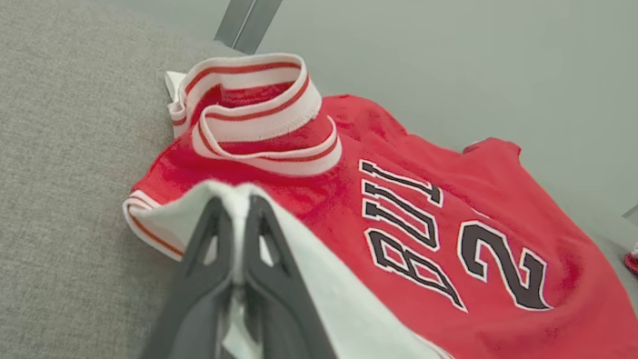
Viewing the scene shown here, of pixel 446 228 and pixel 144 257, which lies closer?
pixel 144 257

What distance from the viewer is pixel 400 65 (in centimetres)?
80.1

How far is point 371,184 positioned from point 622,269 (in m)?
0.335

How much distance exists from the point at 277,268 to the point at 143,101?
0.215m

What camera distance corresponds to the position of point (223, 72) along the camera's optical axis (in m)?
0.216

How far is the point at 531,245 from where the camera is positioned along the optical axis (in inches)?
14.54

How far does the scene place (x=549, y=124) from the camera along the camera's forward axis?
945mm

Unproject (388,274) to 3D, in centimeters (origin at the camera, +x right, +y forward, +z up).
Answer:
(3.8, 26.2, -5.4)

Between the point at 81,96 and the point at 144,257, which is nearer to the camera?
the point at 144,257

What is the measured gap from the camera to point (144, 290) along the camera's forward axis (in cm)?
17.9

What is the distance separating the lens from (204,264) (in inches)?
3.17

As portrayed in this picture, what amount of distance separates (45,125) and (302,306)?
0.197m

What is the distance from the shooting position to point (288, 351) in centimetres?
6.9

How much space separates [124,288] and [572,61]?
88.7cm

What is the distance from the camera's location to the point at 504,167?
0.472 metres

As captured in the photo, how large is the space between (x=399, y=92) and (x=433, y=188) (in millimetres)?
525

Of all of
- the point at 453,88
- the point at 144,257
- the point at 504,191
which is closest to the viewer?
the point at 144,257

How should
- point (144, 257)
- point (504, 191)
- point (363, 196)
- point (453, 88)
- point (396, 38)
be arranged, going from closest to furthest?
1. point (144, 257)
2. point (363, 196)
3. point (504, 191)
4. point (396, 38)
5. point (453, 88)

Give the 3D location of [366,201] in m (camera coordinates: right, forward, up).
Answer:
(0.029, 0.287, -0.013)

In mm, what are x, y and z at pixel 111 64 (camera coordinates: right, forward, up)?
(-137, 276, 78)

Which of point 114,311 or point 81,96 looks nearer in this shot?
point 114,311

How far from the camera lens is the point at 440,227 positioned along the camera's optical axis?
314mm

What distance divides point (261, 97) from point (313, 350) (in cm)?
15.9
